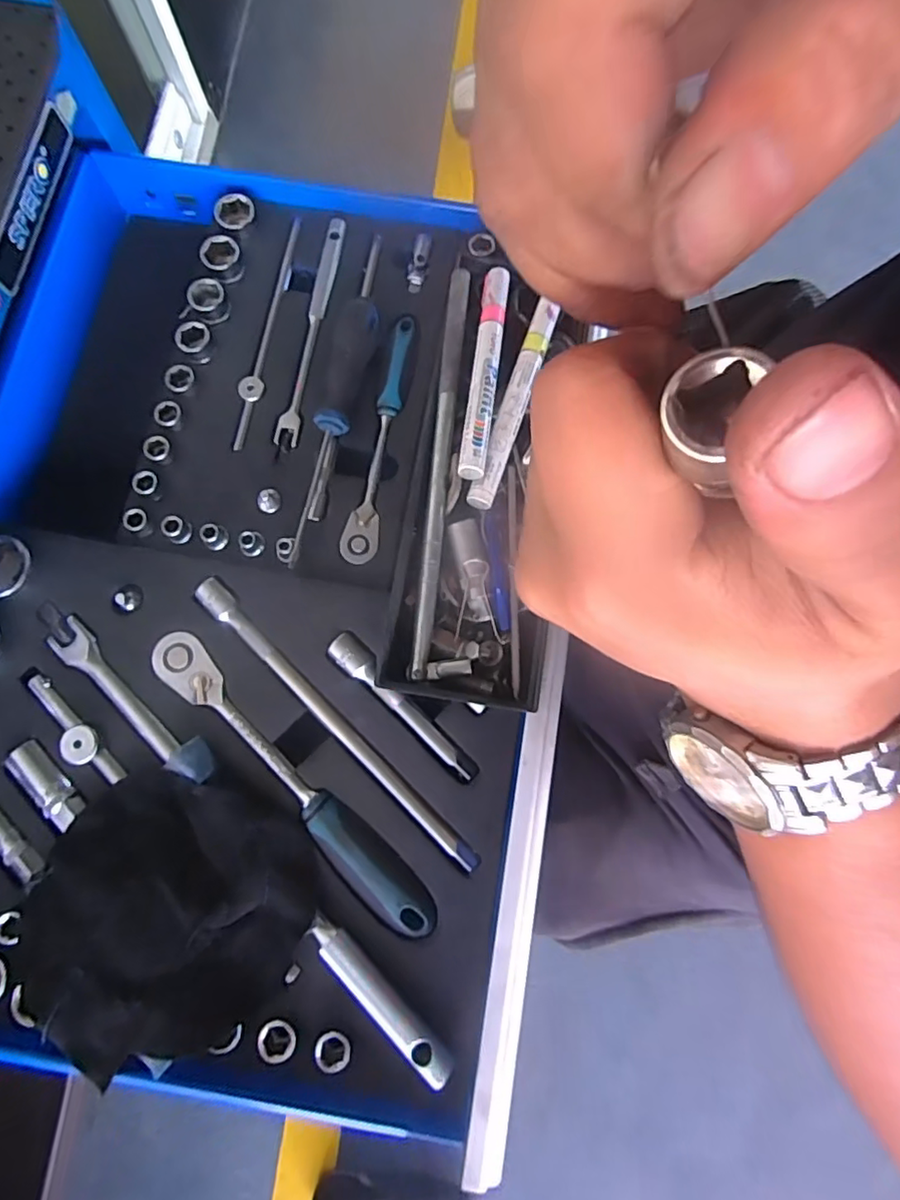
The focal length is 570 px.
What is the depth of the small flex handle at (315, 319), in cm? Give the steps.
Opposite edges: (336, 218), (282, 453)
Actual span ~ 17.8 cm
Span in the image = sqrt((336 - 282)**2 + (453 - 218)**2) = 241 px
Depth = focal length * actual span / span in the image = 570 * 17.8 / 241 = 42.1 cm
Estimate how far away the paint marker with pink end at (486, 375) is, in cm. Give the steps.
Opposite edges: (499, 266), (470, 482)
Actual span ~ 13.0 cm
Span in the image = sqrt((499 - 470)**2 + (482 - 266)**2) = 218 px
Depth = focal length * actual span / span in the image = 570 * 13.0 / 218 = 34.0 cm
